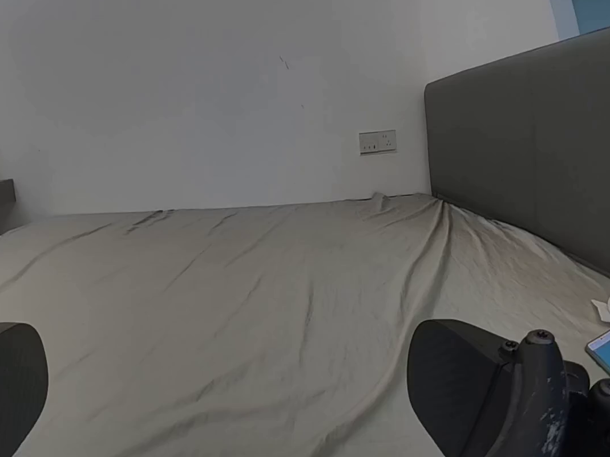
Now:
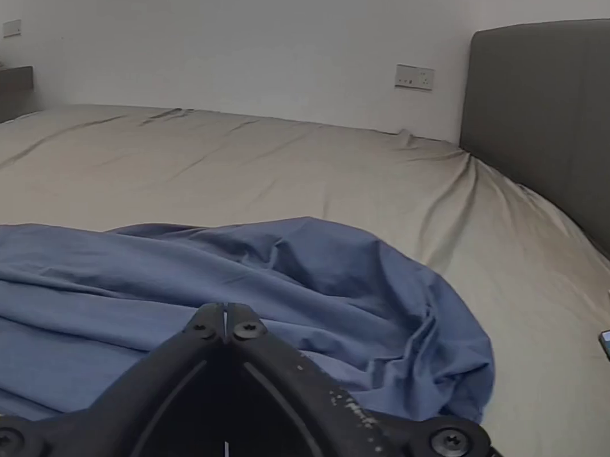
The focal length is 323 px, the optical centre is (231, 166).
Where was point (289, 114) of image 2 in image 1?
[265, 200]
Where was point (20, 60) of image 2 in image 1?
[0, 173]
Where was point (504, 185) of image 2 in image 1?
[478, 225]
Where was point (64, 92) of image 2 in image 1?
[47, 203]
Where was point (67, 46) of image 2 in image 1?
[45, 158]
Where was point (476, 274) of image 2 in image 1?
hidden
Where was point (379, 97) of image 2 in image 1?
[347, 168]
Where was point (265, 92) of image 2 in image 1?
[239, 183]
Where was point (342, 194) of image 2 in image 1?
[325, 277]
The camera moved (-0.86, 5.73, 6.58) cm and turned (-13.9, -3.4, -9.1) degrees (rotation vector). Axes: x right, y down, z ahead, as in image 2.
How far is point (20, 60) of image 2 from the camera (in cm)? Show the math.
Match in image 1: (0, 173)
Lens distortion: too large to triangulate
Depth ≈ 162.8 cm
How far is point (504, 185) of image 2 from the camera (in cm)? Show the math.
Match in image 1: (478, 225)
Lens distortion: too large to triangulate
Depth ≈ 73.2 cm
